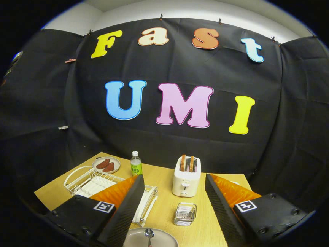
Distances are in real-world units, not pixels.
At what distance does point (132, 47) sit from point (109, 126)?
0.71 meters

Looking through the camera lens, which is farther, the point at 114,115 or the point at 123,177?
the point at 114,115

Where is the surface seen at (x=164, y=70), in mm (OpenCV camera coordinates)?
(-8, -406, 760)

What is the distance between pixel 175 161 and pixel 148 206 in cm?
46.3

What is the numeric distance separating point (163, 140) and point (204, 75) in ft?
1.84

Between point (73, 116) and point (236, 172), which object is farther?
point (73, 116)

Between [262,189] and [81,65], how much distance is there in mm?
2020

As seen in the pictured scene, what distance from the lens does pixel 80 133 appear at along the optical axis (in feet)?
3.09

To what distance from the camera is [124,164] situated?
2.583 ft

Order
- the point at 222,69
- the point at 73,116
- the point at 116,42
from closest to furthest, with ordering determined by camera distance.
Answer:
1. the point at 222,69
2. the point at 116,42
3. the point at 73,116

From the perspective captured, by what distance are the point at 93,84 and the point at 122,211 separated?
3.506 feet

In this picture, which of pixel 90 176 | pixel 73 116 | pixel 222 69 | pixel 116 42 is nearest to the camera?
pixel 90 176

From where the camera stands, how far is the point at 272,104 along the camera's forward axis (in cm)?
66.4

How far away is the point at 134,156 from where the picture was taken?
59.5 centimetres

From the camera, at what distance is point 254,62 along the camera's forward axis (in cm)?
62.5

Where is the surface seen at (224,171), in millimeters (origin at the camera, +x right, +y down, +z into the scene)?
(450, 418, 810)

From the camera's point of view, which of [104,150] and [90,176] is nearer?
[90,176]

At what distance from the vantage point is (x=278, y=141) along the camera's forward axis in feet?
2.03

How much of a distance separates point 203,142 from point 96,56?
1.21 metres

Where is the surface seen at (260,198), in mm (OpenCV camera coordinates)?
(70, 65, 55)

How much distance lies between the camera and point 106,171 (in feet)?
2.17

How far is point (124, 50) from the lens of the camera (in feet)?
2.54

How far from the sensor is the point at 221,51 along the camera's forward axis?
665 millimetres
